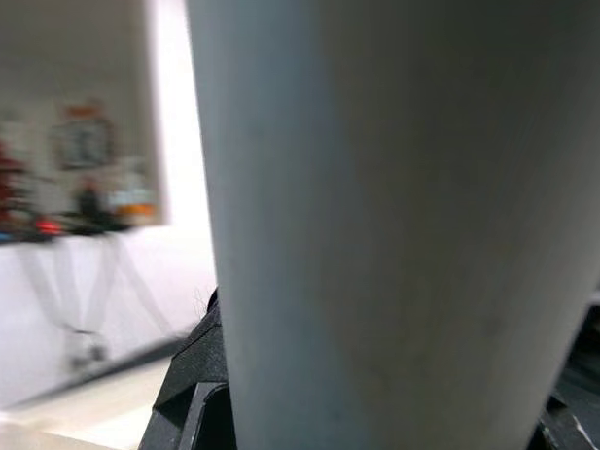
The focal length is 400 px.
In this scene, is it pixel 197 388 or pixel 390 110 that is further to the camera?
pixel 197 388

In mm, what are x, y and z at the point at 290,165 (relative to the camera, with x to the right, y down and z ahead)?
(-1, -7, 45)

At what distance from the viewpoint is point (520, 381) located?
5.3 centimetres

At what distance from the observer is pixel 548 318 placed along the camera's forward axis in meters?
0.050

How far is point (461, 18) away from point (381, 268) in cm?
2.7

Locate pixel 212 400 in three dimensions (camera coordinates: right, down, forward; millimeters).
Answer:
(-14, 29, 64)

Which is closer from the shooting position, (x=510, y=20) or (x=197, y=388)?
(x=510, y=20)

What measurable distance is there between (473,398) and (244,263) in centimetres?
3.5

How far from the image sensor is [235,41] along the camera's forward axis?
0.144 ft

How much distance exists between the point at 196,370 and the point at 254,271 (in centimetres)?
2.8

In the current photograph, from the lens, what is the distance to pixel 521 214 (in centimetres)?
4.3

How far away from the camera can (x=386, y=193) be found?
4.3cm

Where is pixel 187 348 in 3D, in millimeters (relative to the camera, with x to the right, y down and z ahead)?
(-22, 24, 75)

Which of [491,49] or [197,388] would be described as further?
[197,388]

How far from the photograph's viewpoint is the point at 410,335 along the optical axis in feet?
0.158

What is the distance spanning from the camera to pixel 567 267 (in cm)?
4.8

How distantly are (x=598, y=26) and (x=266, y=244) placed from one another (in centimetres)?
4.2

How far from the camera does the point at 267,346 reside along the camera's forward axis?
5.4cm

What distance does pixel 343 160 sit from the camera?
43mm
